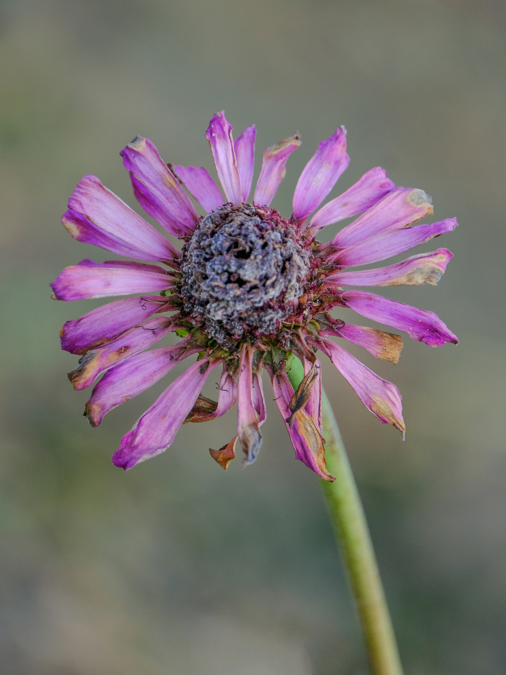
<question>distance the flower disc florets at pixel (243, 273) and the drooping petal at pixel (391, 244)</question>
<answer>Looks like 0.8 in.</answer>
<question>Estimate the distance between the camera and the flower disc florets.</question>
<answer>3.1 in or so.</answer>
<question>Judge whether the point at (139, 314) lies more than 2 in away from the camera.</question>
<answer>yep</answer>
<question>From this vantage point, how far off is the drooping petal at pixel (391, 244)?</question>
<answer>It's 3.3 in away.</answer>
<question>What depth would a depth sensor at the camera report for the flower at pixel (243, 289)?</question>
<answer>It's about 3.2 in away.</answer>
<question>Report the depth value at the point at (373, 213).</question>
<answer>Approximately 3.4 in.</answer>
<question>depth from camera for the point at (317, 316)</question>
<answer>3.4 in, roughly.</answer>
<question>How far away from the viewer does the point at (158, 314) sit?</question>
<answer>3.6 in or so.</answer>
